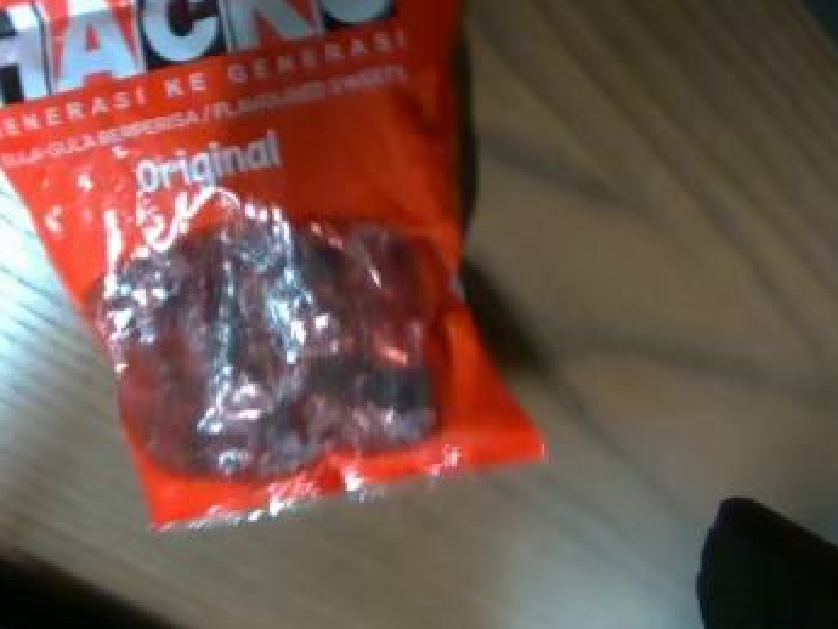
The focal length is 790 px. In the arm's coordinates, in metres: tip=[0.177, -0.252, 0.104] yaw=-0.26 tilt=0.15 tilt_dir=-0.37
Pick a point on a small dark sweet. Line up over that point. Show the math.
Small dark sweet: pixel (263, 321)
Spot straight below the gripper: (272, 243)
Offset right in the image ≈ -0.003 m
Offset up in the image ≈ -0.017 m
Image right, in the arm's axes = (cos(yaw), sin(yaw)) = (cos(-0.26), sin(-0.26)) = (0.966, -0.257)
Image up, in the arm's axes = (-sin(yaw), cos(yaw)) = (0.257, 0.966)
Move = offset right * image right + offset up * image up = -0.003 * (0.966, -0.257) + (-0.017) * (0.257, 0.966) = (-0.007, -0.016) m
Target = tip + move = (0.177, -0.252) + (-0.007, -0.016) = (0.170, -0.268) m
Distance to move = sqrt((-0.007)^2 + (-0.016)^2) = 0.017 m
Already lined up (within 0.02 m)? 0.017 < 0.02, so yes
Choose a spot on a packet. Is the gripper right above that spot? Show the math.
Packet: pixel (183, 13)
Spot straight below the gripper: (272, 243)
Offset right in the image ≈ -0.015 m
Offset up in the image ≈ 0.047 m
Image right, in the arm's axes = (cos(yaw), sin(yaw)) = (cos(-0.26), sin(-0.26)) = (0.966, -0.257)
Image up, in the arm's axes = (-sin(yaw), cos(yaw)) = (0.257, 0.966)
Move = offset right * image right + offset up * image up = -0.015 * (0.966, -0.257) + 0.047 * (0.257, 0.966) = (-0.002, 0.049) m
Target = tip + move = (0.177, -0.252) + (-0.002, 0.049) = (0.175, -0.203) m
Distance to move = sqrt((-0.002)^2 + 0.049^2) = 0.049 m
Lined up (within 0.02 m)? 0.049 >= 0.02, so no
